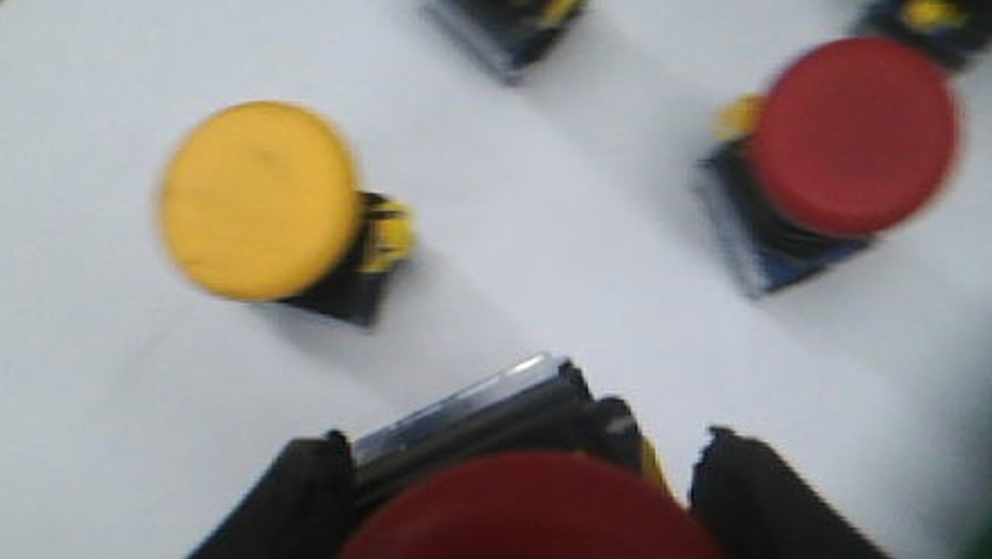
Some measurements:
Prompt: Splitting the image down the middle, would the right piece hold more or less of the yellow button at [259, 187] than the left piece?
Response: less

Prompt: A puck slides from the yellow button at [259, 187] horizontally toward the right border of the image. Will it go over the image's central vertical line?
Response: yes

